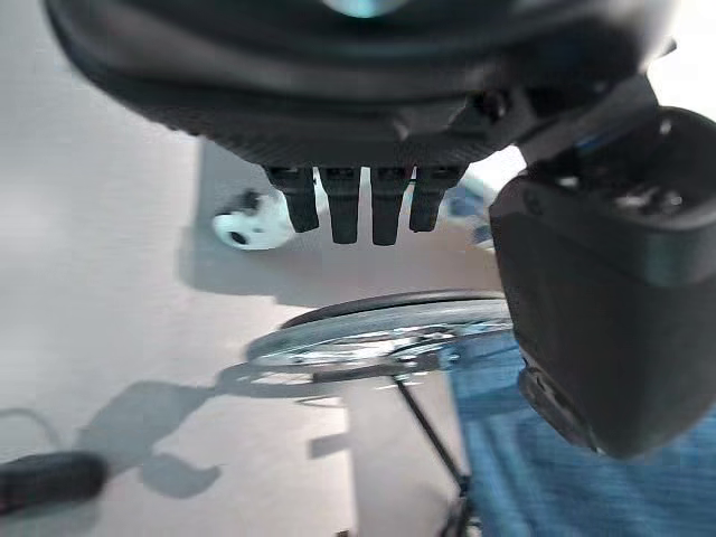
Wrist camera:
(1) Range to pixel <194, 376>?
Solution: 63.5 centimetres.
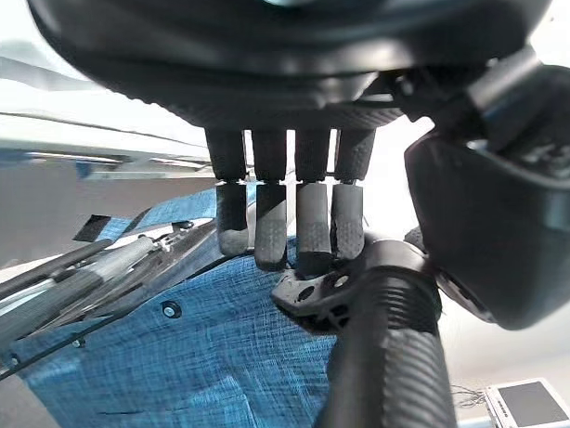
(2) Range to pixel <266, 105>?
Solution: 6.6 centimetres.
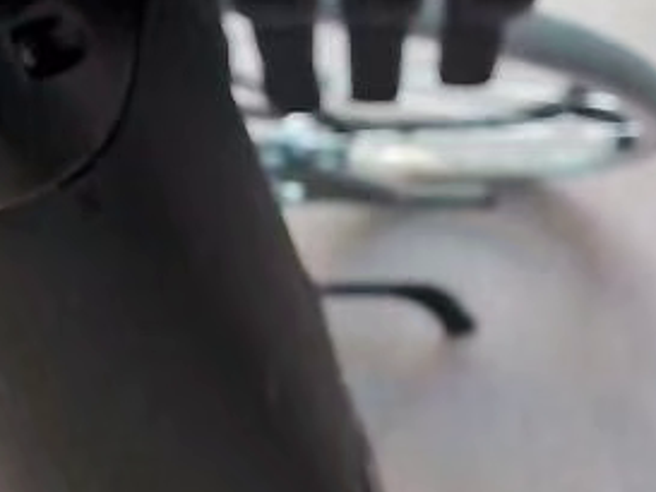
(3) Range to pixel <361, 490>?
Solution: 11.3 centimetres.
